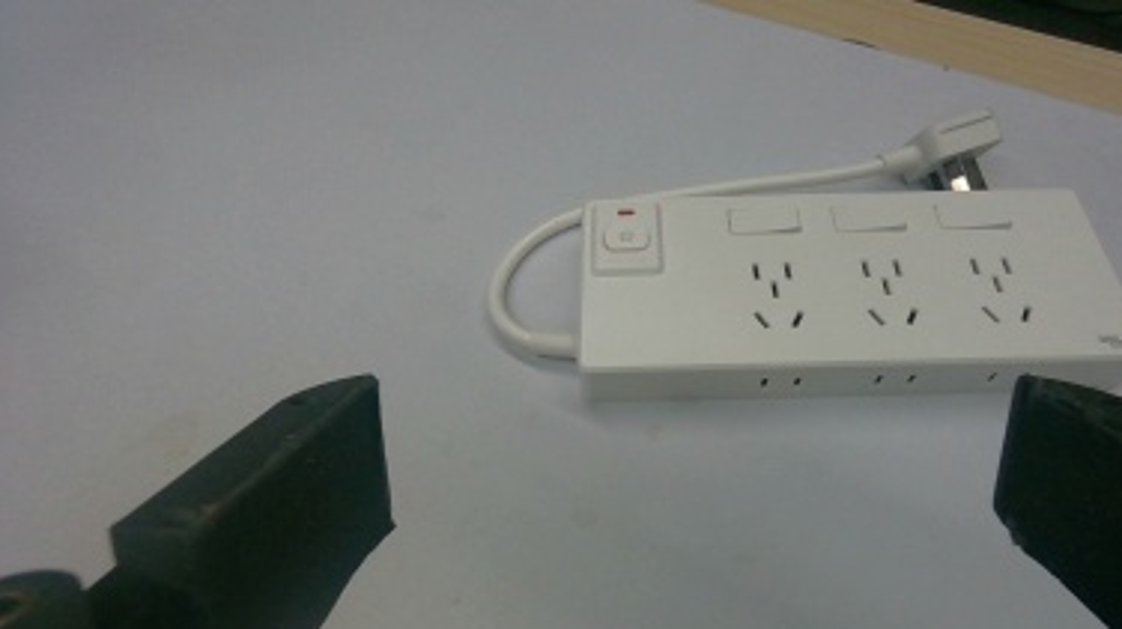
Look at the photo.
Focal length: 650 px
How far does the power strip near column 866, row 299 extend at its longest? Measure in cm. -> 25.1 cm
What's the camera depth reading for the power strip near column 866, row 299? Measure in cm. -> 25.1 cm
